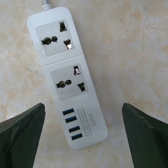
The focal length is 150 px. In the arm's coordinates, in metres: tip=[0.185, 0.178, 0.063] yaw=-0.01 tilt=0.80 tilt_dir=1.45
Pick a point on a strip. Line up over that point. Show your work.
Strip: pixel (68, 75)
Spot straight below the gripper: (82, 101)
Gap right in the image ≈ -0.016 m
Gap up in the image ≈ 0.030 m
Image right, in the arm's axes = (cos(yaw), sin(yaw)) = (cos(-0.01), sin(-0.01)) = (1.000, -0.010)
Image up, in the arm's axes = (-sin(yaw), cos(yaw)) = (0.010, 1.000)
Move = gap right · image right + gap up · image up = -0.016 · (1.000, -0.010) + 0.030 · (0.010, 1.000) = (-0.016, 0.030) m
Goal = tip + move = (0.185, 0.178) + (-0.016, 0.030) = (0.169, 0.208) m
Distance to move = √((-0.016)² + 0.030²) = 0.034 m
Lined up to begin with (within 0.02 m)? 0.034 ≥ 0.02, so no
